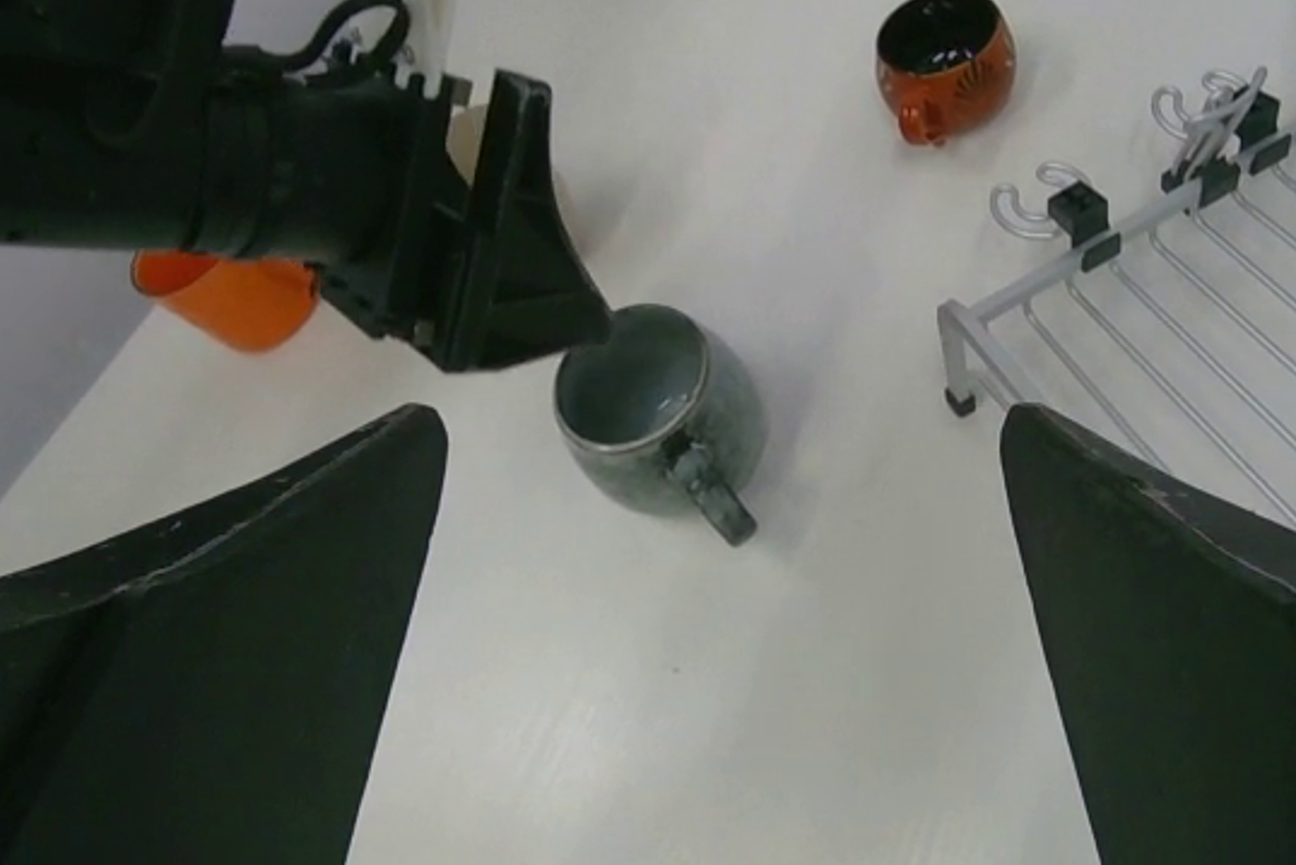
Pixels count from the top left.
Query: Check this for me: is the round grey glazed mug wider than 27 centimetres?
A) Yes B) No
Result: B
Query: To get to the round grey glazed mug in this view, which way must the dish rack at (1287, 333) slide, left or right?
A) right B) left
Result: B
